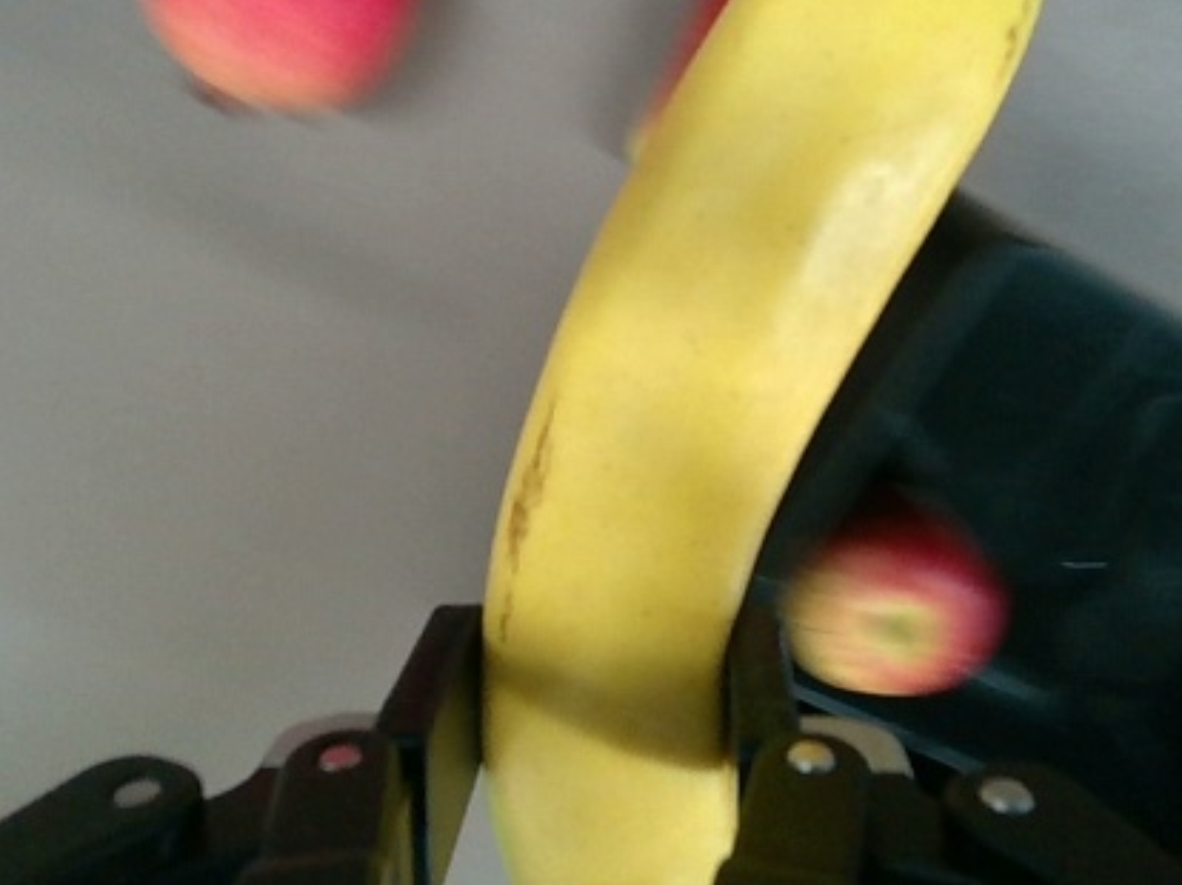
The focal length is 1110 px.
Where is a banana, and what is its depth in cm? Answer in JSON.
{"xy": [829, 112], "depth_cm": 13.0}
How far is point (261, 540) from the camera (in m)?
0.451
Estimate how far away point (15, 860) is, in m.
0.098
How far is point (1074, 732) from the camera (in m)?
0.487
